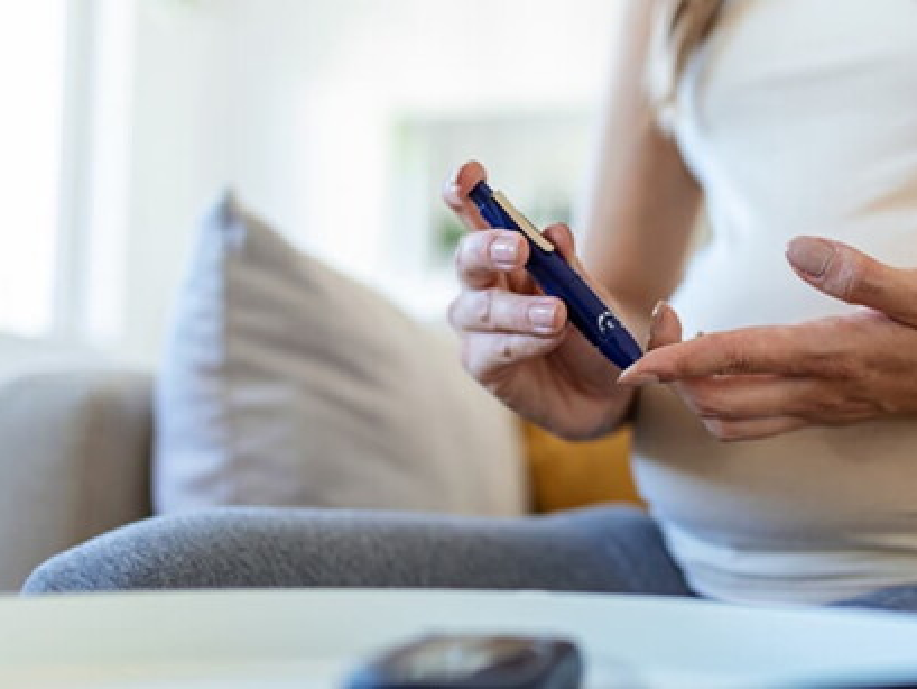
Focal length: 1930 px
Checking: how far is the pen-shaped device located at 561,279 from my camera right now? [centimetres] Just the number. 89.8
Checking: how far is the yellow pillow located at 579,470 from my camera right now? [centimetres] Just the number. 194.1
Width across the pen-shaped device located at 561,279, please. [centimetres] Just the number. 1.6
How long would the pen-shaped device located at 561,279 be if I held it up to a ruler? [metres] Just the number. 0.110
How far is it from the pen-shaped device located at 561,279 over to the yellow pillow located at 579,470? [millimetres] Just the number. 1055
